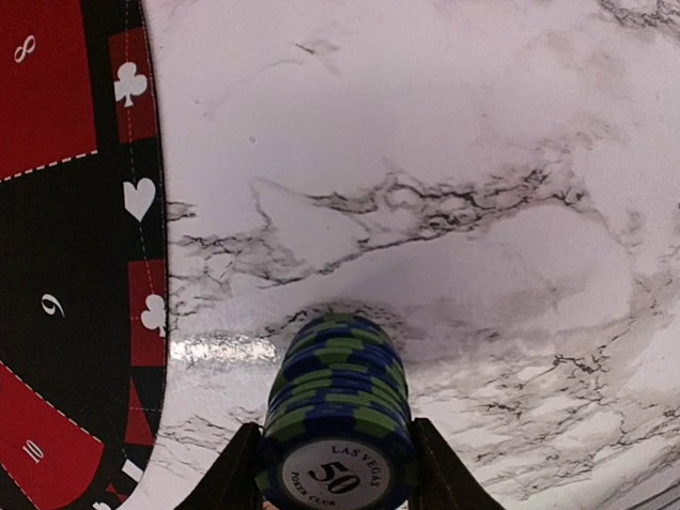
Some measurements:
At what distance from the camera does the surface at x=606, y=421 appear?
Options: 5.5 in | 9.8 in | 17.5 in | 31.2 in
5.5 in
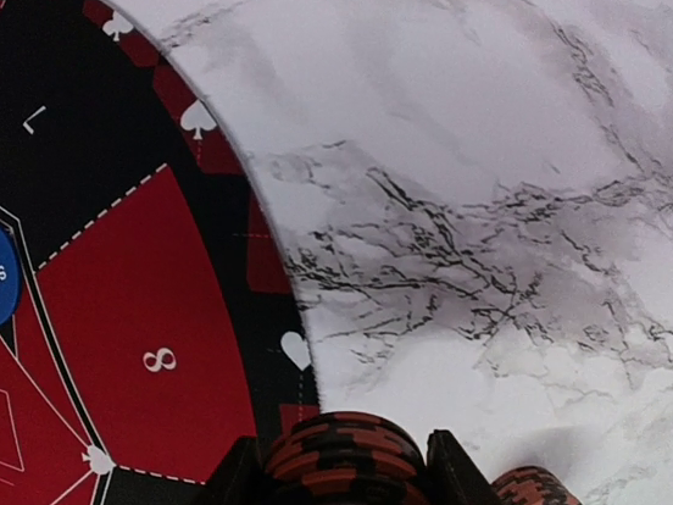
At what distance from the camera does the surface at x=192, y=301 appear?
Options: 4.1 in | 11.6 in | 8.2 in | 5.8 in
5.8 in
